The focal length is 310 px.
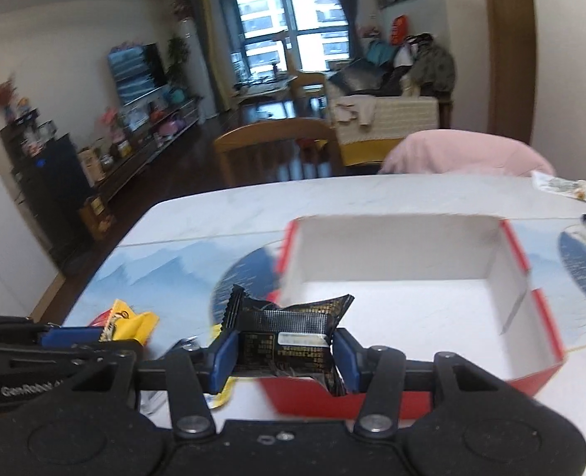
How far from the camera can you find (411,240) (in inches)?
14.74

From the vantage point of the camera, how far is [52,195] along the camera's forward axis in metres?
1.77

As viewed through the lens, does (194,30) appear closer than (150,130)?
No

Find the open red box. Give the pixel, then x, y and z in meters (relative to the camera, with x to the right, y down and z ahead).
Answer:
(417, 262), at (0.167, 0.031, 0.391)

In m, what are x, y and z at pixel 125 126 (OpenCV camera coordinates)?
(-1.818, -1.264, 2.898)

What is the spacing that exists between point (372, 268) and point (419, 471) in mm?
381

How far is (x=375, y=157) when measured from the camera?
198.3 centimetres

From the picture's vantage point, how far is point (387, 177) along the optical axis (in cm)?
67.7

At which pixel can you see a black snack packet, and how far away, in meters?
[286,333], 0.134 meters

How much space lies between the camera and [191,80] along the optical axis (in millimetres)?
4050

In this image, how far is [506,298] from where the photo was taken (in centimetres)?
30.6

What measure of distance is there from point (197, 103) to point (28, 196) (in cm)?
303.9

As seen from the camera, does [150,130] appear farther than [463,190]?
Yes

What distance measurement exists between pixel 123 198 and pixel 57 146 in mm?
983

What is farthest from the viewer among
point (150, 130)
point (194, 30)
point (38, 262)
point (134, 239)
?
point (194, 30)

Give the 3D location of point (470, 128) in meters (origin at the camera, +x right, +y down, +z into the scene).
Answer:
(1.247, -0.799, 1.843)

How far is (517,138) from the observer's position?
180.1 cm

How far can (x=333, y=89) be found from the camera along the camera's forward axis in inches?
95.23

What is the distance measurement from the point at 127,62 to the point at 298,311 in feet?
13.30
